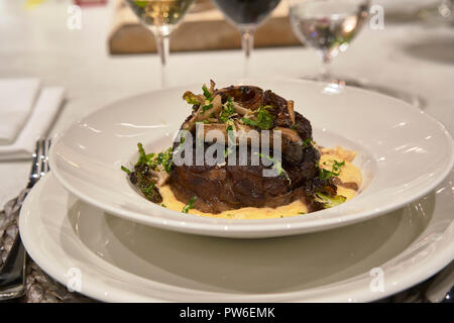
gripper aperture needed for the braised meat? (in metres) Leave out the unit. 0.109
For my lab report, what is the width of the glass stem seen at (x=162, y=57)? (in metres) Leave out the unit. 0.009
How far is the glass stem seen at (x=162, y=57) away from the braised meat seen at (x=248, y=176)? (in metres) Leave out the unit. 0.282
